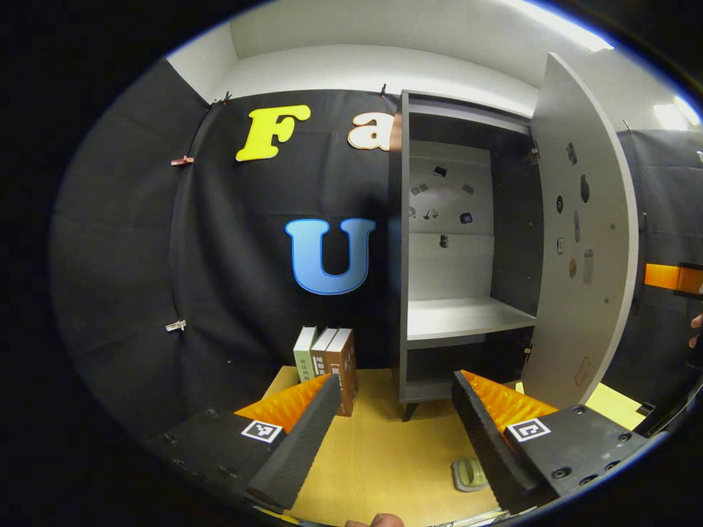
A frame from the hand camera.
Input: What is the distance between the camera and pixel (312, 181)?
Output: 81.3 centimeters
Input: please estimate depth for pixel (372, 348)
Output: 88.5 centimeters
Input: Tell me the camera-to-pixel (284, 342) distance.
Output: 86.0 centimeters
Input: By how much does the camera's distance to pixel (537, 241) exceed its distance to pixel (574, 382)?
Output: 21.1 centimeters
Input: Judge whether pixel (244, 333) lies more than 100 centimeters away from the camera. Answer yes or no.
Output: no
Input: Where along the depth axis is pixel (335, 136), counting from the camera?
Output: 80.8 centimeters
